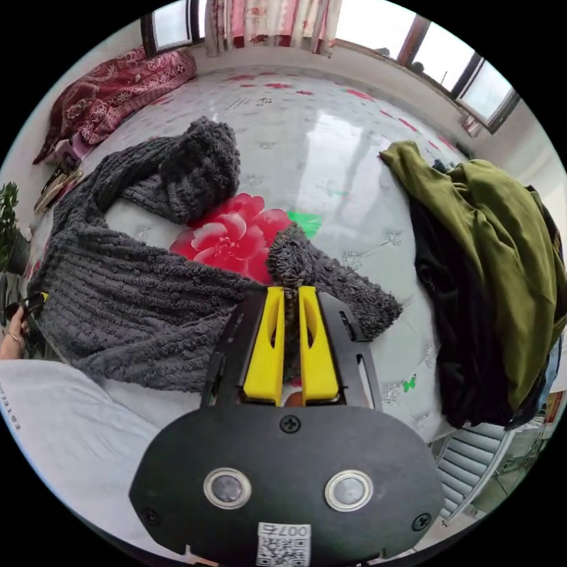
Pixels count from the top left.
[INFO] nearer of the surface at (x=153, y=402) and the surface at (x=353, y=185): The surface at (x=153, y=402)
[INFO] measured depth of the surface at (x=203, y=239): 27.5 cm
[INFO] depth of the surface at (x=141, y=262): 23.1 cm
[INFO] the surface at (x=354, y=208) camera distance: 32.1 cm
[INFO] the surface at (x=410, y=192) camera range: 35.4 cm
